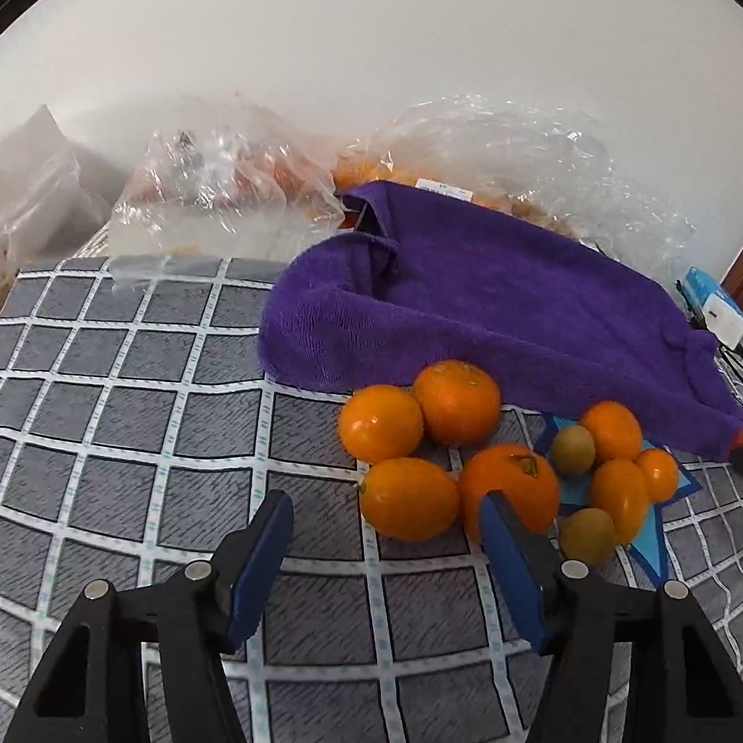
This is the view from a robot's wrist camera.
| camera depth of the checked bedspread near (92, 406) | 134mm |
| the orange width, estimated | 35mm |
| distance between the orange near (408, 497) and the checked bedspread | 149mm |
